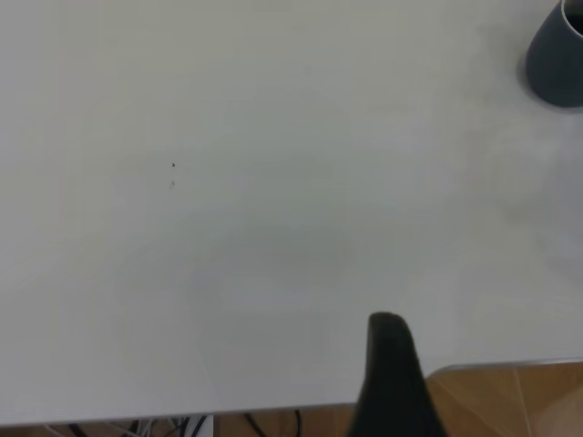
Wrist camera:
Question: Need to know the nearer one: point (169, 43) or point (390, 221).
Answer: Point (390, 221) is the nearer one.

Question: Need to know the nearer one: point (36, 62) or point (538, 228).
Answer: Point (538, 228) is the nearer one.

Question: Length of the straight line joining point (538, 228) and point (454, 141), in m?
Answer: About 0.115 m apart.

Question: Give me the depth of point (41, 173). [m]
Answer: Somewhere near 0.539 m.

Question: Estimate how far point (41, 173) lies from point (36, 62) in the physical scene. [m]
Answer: About 0.139 m.

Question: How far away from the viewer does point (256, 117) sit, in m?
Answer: The camera is 0.565 m from point (256, 117).

